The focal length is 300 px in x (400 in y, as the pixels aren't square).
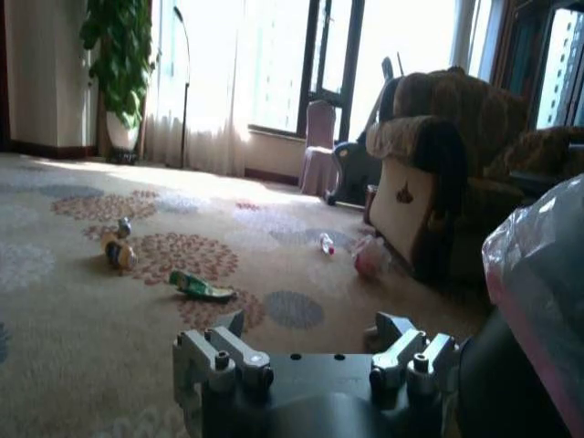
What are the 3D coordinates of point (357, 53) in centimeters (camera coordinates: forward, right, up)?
(398.9, 84.4, 171.1)

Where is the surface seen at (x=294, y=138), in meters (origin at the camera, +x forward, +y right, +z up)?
(3.987, -0.007, 0.849)

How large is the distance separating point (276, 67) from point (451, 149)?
9.835ft

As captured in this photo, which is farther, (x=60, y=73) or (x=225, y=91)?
(x=225, y=91)

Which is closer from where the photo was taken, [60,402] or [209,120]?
[60,402]

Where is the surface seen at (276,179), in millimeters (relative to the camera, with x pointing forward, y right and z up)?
(4051, -256, 441)

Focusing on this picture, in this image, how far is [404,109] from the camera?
2014 mm

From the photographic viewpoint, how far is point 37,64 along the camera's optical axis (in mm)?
2842

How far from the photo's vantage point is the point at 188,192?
2553 mm

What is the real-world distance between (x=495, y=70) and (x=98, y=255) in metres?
4.575

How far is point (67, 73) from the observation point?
9.834 ft

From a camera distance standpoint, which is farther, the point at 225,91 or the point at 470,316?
the point at 225,91

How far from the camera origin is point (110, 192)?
2.185m

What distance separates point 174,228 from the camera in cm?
170.9

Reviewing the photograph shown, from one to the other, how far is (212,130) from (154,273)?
9.427 feet

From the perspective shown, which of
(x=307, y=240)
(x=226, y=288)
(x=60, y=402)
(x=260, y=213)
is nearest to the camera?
(x=60, y=402)

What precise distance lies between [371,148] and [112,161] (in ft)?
9.141

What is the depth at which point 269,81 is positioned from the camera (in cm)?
401.1

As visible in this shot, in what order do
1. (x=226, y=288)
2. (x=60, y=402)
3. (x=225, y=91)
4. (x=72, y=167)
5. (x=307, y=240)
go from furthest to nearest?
(x=225, y=91)
(x=72, y=167)
(x=307, y=240)
(x=226, y=288)
(x=60, y=402)

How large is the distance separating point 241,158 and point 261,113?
56.5 cm

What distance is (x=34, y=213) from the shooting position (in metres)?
1.552

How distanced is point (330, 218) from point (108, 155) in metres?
2.561

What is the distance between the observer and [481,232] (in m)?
1.513
